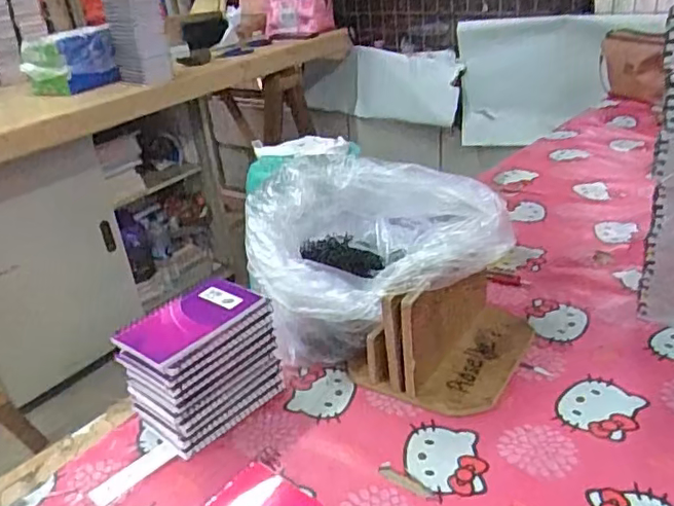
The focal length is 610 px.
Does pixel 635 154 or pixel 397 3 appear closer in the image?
pixel 635 154

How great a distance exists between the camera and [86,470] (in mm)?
588

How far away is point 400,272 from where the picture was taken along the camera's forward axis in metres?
0.603

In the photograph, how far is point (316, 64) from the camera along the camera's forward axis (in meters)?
2.142

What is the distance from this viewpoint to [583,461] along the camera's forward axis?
0.534 m

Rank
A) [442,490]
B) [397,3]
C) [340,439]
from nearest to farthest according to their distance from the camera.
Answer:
[442,490], [340,439], [397,3]

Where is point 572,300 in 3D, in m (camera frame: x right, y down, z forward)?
(0.291, 0.059, 0.749)

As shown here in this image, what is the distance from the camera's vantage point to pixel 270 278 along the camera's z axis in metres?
0.659

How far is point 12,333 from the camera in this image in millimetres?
1780

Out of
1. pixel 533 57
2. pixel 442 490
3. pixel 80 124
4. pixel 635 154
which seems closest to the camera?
pixel 442 490

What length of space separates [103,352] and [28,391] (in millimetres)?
241

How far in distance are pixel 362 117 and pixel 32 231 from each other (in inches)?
45.02

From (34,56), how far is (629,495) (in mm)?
1597

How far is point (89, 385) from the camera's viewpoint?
1.767m

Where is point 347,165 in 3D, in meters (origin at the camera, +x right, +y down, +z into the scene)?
(0.013, -0.108, 0.743)

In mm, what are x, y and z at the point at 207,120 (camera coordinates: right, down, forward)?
(-390, -396, 1819)

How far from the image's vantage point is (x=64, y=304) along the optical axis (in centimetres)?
178.4

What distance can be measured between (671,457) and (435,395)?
0.704 ft

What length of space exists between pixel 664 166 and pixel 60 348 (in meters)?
1.743

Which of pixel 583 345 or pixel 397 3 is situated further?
pixel 397 3

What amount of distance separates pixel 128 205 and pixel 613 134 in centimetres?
144.7

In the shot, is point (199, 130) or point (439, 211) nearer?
point (439, 211)

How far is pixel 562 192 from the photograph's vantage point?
1022mm
